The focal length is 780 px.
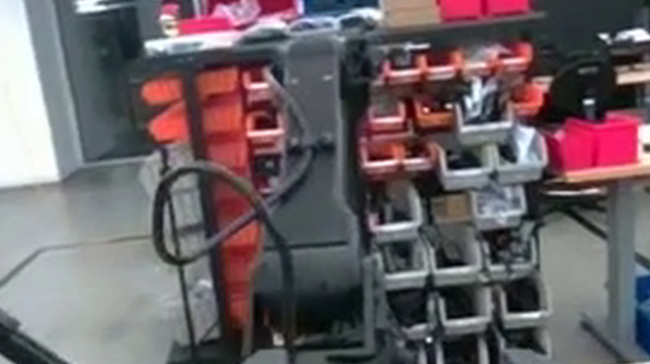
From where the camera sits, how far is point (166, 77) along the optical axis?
8.744 ft

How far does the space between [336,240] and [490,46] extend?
6.175 ft

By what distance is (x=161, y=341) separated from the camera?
3.187 metres

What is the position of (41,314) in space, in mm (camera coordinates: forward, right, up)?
(3733, -1387, -655)

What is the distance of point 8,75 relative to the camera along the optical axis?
17.977 feet

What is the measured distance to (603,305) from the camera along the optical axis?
10.114ft

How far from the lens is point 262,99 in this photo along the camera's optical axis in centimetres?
238.5

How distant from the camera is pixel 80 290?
4.004 metres

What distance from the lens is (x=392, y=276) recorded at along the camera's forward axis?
2.299m

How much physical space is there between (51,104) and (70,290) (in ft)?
6.623

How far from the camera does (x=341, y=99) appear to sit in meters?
0.558

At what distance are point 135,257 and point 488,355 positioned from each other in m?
2.722

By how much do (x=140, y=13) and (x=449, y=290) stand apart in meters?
3.958

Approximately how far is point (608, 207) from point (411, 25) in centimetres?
94.0

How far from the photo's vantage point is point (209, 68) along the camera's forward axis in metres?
2.604

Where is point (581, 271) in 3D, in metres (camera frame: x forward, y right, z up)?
(3.501, 1.160, -0.412)

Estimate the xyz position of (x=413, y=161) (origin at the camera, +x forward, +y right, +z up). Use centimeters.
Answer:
(228.7, 25.8, 5.5)

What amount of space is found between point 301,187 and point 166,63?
222.8cm
